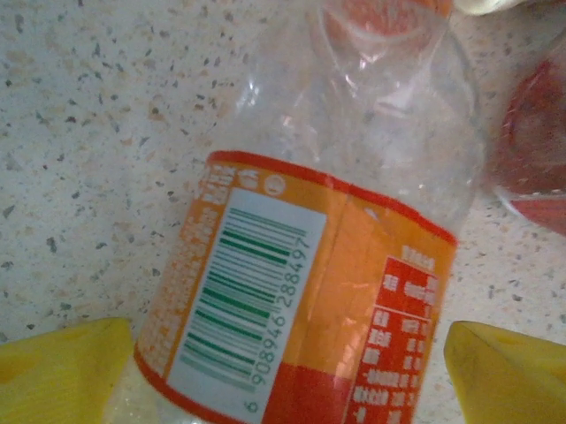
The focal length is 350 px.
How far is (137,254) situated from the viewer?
98 mm

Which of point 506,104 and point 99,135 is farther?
point 506,104

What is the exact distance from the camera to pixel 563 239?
12.9 centimetres

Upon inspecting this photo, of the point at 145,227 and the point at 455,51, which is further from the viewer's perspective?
the point at 455,51

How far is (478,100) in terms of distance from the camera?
12.3 centimetres

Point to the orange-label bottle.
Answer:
(302, 265)

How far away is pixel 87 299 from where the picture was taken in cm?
9.6

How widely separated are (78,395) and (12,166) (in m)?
0.062

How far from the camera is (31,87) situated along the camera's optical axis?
9.3 centimetres

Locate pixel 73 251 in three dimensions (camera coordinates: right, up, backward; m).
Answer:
(-0.058, -0.011, -0.095)

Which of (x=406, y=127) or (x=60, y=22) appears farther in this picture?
(x=406, y=127)

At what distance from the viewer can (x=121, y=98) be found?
9.8 cm

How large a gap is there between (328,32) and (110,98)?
0.232 feet

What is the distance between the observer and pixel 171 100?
3.98 inches

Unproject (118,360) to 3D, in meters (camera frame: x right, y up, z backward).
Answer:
(-0.042, -0.039, -0.088)

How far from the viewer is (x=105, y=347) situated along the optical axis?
0.082 metres

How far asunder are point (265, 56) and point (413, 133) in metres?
0.056

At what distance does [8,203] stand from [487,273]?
0.153 metres
